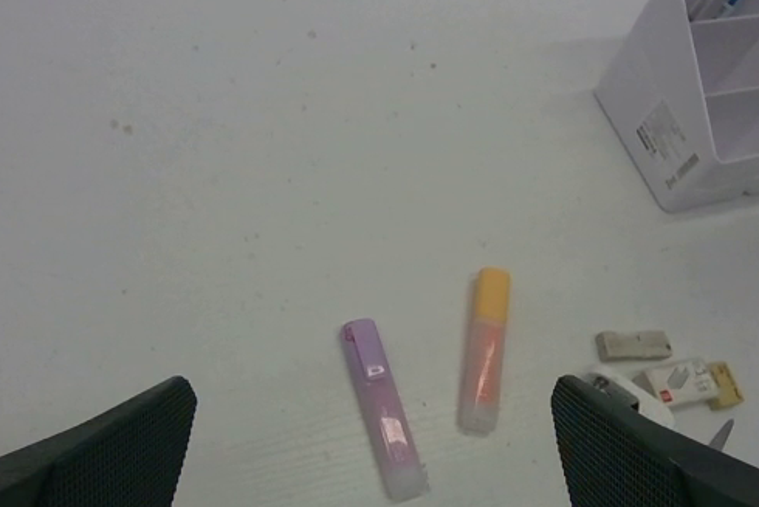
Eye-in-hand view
Considering only the image's vertical axis, the way the lilac highlighter @ [405, 476] lies from the orange highlighter @ [487, 334] is down.
Looking at the gripper, you'd find the lilac highlighter @ [405, 476] off to the right in this shot.
Side of the orange highlighter @ [487, 334] the gripper is on (as seen in the image): left
